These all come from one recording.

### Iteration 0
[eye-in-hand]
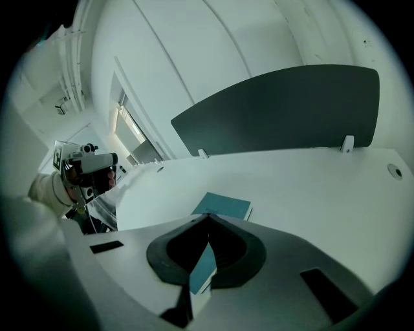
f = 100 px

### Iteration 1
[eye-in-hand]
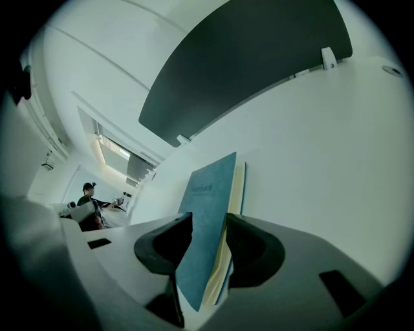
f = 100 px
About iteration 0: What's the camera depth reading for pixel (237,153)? about 0.430 m
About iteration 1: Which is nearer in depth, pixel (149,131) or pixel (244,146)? pixel (244,146)

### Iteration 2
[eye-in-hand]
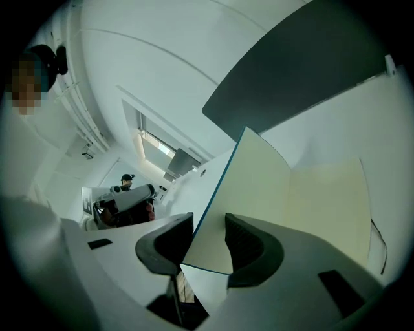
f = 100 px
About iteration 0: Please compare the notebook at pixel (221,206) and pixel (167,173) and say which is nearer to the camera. the notebook at pixel (221,206)
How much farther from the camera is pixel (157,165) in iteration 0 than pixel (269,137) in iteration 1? 0.755 m
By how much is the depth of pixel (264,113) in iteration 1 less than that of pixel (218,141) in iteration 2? 0.479 m
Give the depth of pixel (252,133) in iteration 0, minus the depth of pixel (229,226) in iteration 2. 0.231 m
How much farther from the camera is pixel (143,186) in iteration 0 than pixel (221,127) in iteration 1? 0.345 m
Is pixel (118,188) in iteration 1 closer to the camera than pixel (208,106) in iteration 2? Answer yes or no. no
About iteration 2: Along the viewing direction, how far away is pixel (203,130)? about 0.649 m
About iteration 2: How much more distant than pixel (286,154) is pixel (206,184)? about 0.330 m
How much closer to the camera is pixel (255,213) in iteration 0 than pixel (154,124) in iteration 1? 0.185 m
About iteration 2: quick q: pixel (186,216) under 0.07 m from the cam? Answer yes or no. no
